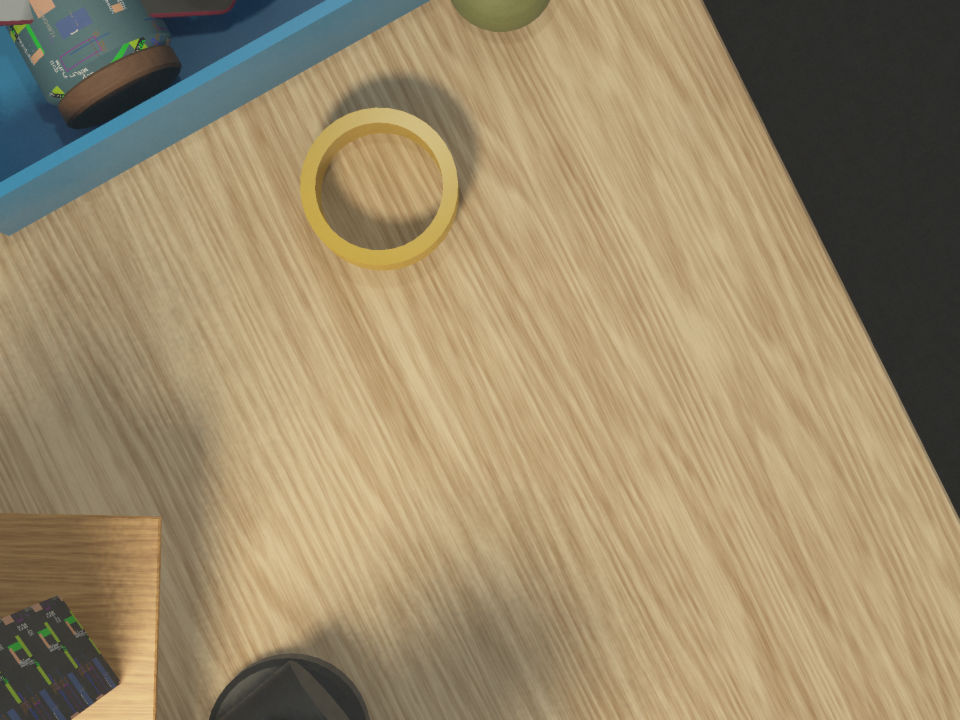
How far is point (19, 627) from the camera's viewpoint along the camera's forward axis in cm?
104.1

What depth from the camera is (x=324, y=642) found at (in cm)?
134.0

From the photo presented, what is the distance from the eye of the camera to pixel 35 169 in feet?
4.03

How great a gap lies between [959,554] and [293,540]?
16.06 inches

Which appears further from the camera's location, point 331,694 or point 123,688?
point 331,694

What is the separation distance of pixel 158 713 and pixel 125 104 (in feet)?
1.22

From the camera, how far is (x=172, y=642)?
4.397 ft

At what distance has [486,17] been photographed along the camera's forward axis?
1301mm

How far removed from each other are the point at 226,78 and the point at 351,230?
0.470ft

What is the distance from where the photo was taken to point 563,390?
1.34 metres

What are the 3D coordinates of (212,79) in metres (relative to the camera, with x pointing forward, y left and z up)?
(1.231, 0.150, 0.158)

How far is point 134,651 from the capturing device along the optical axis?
3.810 feet

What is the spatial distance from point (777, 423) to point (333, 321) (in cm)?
28.0

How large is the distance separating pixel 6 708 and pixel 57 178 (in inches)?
16.42

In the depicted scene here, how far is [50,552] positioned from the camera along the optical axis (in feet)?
3.81

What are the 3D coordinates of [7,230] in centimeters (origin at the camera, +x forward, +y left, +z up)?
(132.8, 28.6, 7.8)

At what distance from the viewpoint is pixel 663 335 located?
134.5 centimetres

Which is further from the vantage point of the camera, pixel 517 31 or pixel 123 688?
pixel 517 31

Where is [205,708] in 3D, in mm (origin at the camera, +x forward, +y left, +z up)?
(1339, 168, -213)

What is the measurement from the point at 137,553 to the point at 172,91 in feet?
0.86
